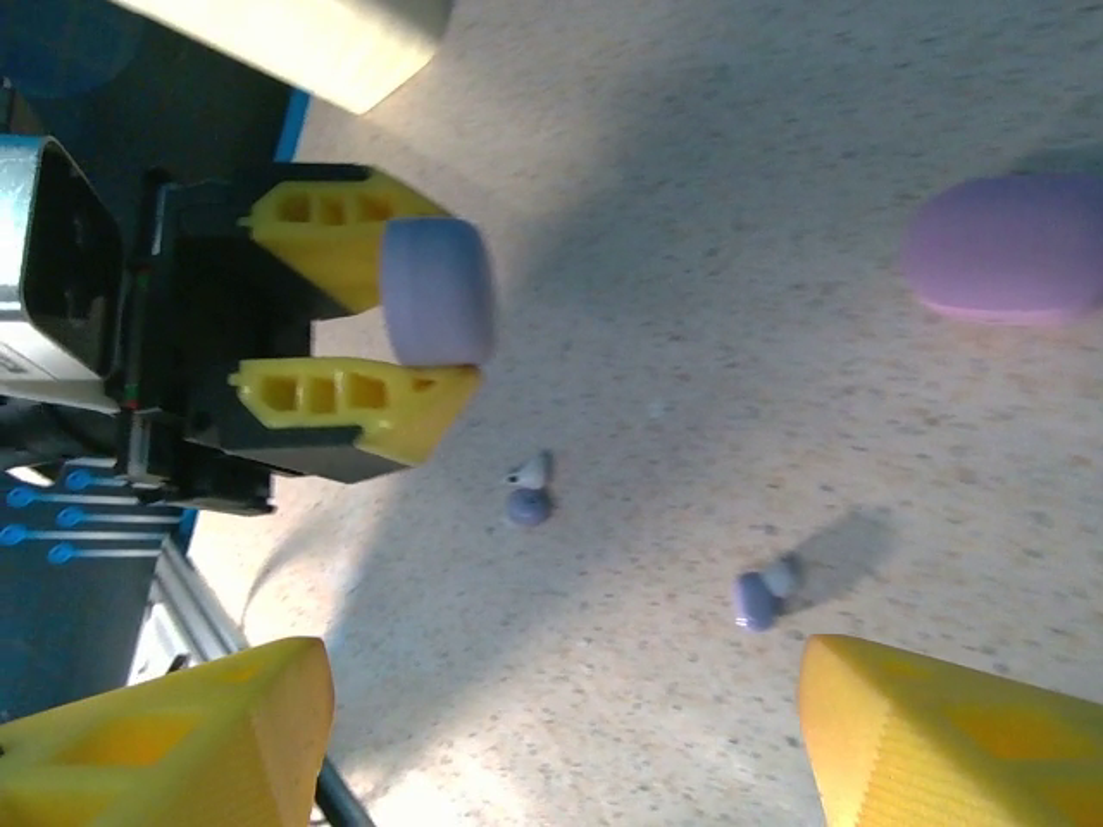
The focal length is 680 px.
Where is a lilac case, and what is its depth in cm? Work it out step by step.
Position in the image: (1002, 250)
Endpoints: (1002, 178), (1002, 323)
Size in the image = 323 - 178 = 145 px
Physical size ≈ 4.2 cm
Depth = focal length · physical size / size in the image = 680 · 4.2 / 145 = 19.7 cm
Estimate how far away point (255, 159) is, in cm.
64.3
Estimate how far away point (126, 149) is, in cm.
57.0
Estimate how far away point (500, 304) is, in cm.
37.6
